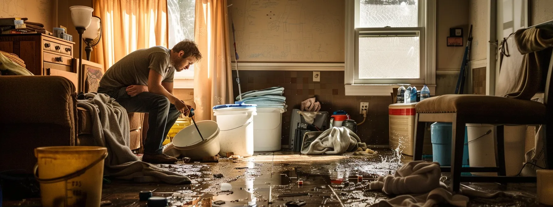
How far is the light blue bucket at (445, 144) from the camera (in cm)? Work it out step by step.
Edge pixels: (449, 122), (449, 166)
True size: about 30.9 cm
Size in pixels = 166 - 122 = 44 px
Focal length: about 390 px
Distance = focal length * true size / size in pixels = 390 * 30.9 / 44 = 273.9 cm
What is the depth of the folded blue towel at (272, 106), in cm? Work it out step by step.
Edge pixels: (257, 105), (287, 107)
True size: about 30.6 cm
Size in pixels = sqrt((287 - 257)^2 + (107 - 105)^2) = 30 px
Distance = focal length * true size / size in pixels = 390 * 30.6 / 30 = 397.8 cm
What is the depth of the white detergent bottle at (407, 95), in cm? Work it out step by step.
Edge pixels: (408, 86), (407, 103)
True size: about 15.5 cm
Size in pixels = sqrt((408 - 407)^2 + (103 - 86)^2) = 17 px
Distance = focal length * true size / size in pixels = 390 * 15.5 / 17 = 355.6 cm
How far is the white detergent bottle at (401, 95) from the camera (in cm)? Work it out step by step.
Edge pixels: (401, 86), (399, 103)
True size: about 16.7 cm
Size in pixels = sqrt((401 - 399)^2 + (103 - 86)^2) = 17 px
Distance = focal length * true size / size in pixels = 390 * 16.7 / 17 = 383.1 cm
